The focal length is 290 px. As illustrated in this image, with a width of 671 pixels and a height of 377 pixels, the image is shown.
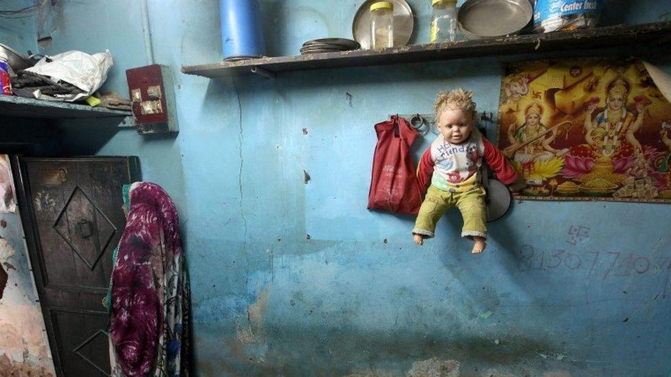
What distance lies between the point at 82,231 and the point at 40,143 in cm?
75

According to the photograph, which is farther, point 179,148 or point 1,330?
point 1,330

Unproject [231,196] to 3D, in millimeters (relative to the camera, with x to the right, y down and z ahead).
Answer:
(-656, 52, 1807)

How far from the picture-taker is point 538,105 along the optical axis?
136 cm

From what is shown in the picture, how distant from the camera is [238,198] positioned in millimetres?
1802

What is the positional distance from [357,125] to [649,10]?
1.33 meters

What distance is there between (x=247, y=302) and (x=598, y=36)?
2.24 metres

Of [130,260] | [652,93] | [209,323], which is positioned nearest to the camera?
[652,93]

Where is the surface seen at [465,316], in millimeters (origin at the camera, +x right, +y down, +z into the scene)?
(744, 730, 1639)

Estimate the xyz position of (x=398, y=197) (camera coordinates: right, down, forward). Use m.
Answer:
(0.32, 0.05, 1.46)

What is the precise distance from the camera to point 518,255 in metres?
1.53

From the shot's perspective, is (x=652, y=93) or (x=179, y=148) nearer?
(x=652, y=93)

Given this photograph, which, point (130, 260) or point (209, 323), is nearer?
point (130, 260)

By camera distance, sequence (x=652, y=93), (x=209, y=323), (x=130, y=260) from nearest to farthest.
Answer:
(x=652, y=93)
(x=130, y=260)
(x=209, y=323)

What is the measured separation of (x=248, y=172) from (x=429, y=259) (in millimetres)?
1188

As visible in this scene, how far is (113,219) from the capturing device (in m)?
1.85

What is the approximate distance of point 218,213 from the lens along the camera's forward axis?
1.84 metres

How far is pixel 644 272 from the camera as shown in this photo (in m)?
1.42

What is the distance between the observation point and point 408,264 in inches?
65.1

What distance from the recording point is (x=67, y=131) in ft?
6.68

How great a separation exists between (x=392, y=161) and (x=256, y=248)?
103 cm

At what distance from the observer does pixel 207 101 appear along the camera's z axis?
5.67 feet

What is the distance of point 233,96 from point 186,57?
1.21ft
